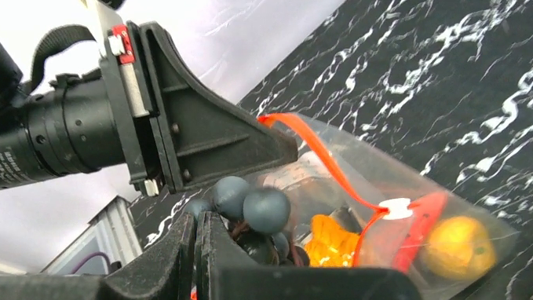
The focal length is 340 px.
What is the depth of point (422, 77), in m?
0.506
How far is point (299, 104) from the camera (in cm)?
61.4
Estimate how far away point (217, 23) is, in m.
0.634
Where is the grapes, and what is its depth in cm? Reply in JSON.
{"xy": [266, 210], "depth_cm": 14.2}
